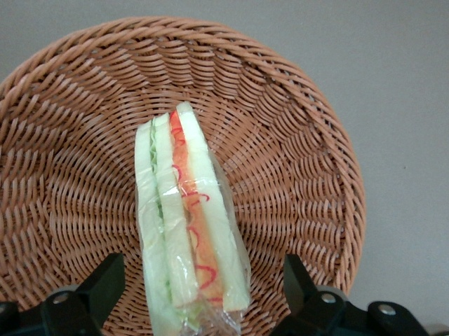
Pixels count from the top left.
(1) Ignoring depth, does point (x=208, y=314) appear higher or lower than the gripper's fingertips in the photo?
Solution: lower
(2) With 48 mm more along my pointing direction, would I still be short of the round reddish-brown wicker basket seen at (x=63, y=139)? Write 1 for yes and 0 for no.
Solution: 1
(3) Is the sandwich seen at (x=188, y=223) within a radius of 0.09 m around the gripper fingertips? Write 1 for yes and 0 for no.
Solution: 1
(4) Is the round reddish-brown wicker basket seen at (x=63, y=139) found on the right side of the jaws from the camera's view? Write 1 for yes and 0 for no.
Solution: 0
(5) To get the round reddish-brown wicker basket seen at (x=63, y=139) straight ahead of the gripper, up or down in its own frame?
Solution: up
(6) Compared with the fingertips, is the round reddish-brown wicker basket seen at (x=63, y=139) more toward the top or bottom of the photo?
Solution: top
